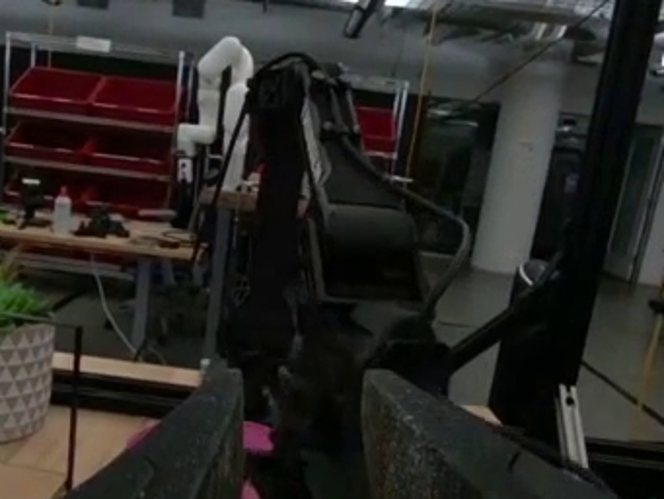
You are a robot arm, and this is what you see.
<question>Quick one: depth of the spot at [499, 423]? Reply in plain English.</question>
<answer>Looking through the camera, the spot at [499, 423] is about 83.5 centimetres away.</answer>
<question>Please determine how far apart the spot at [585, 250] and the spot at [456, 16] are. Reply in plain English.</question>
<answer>distance from the spot at [585, 250] to the spot at [456, 16] is roughly 465.5 centimetres</answer>
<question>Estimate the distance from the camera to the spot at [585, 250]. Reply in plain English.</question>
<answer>From the viewpoint of this photo, the spot at [585, 250] is 73.3 centimetres away.</answer>
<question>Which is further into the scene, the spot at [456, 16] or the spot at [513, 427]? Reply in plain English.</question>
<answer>Between the spot at [456, 16] and the spot at [513, 427], the greater distance from the camera belongs to the spot at [456, 16].</answer>
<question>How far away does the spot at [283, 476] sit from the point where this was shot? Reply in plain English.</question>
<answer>Along the camera's viewing axis, the spot at [283, 476] is 42.4 centimetres out.</answer>
